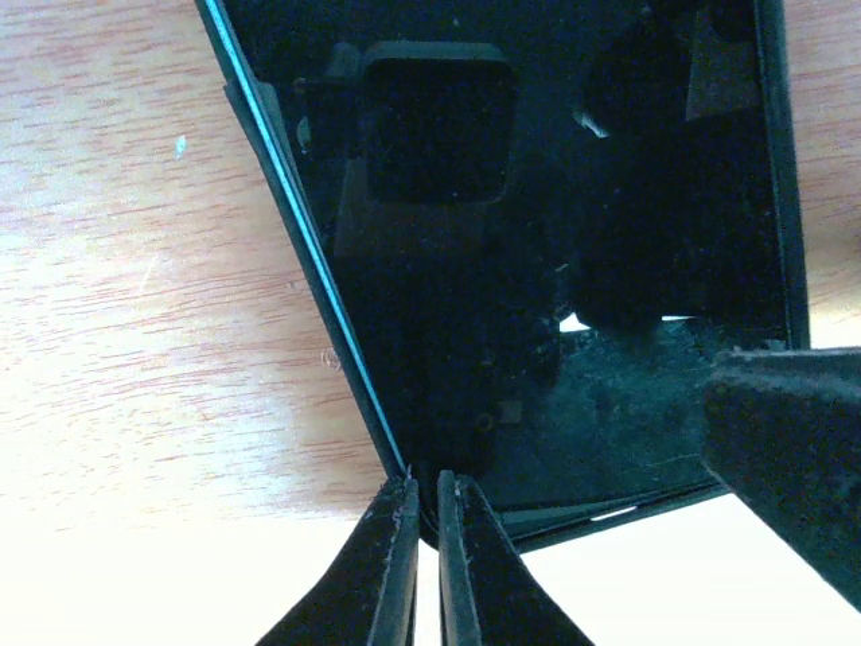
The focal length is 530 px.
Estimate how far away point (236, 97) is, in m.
0.083
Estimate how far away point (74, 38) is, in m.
0.084
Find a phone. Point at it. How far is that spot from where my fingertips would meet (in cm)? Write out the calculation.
Where the fingertips would meet: pixel (429, 505), depth ≈ 9.5 cm
Phone: pixel (540, 202), depth ≈ 8.1 cm
Forward = object depth − fingertip depth = 8.1 − 9.5 = -1.4 cm
Right of the fingertips ≈ 1.7 cm
Down from the fingertips ≈ -5.2 cm
Distance = √(forward² + right² + down²) = √((-1.4)² + 1.7² + (-5.2)²) = 5.6 cm
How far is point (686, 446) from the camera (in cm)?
9.3
